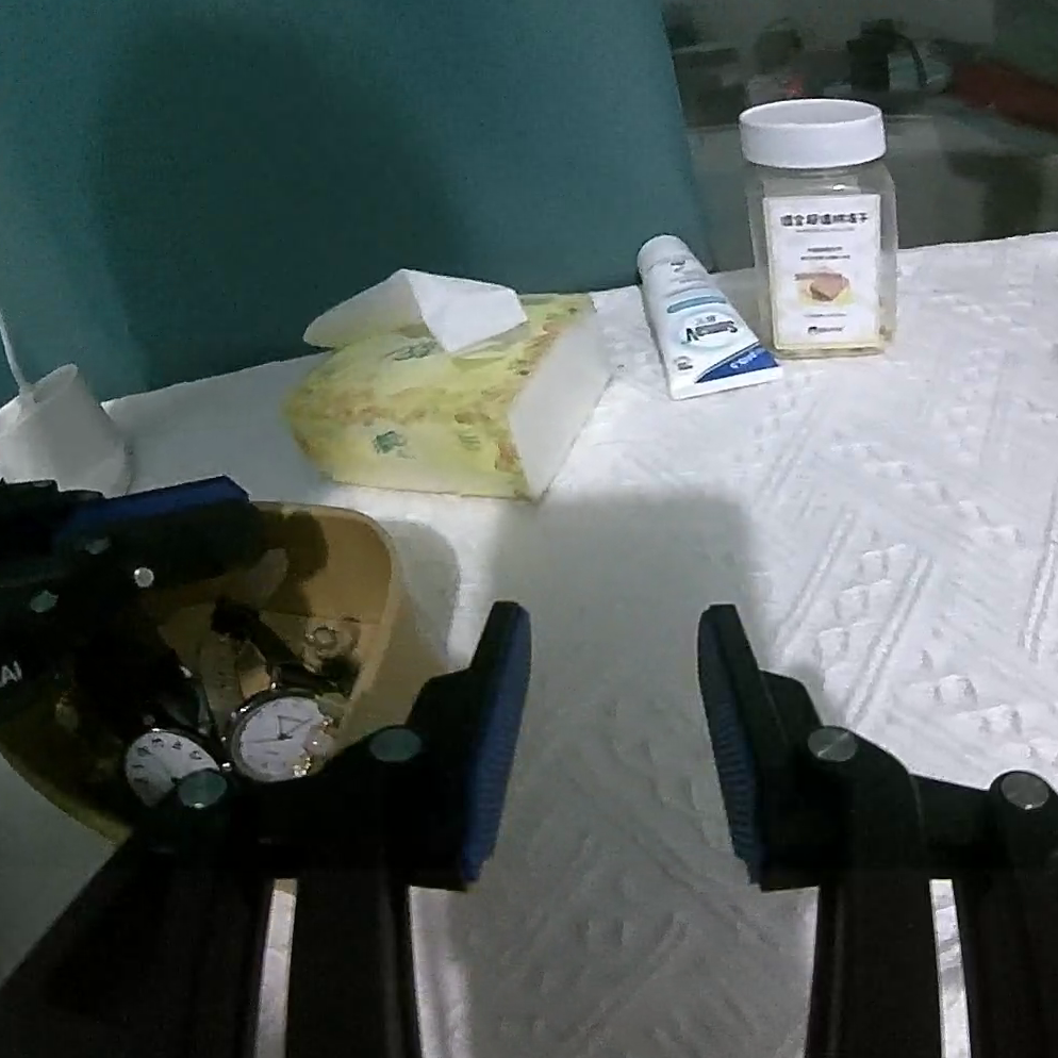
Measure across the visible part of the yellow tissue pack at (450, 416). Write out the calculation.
Real span ≈ 14.4 cm
Edge pixels: (305, 453), (608, 377)
Apparent span = sqrt((608 - 305)^2 + (453 - 377)^2) = 312 px
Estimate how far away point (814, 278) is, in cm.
26.8
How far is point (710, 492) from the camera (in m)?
0.244
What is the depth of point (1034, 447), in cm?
22.3
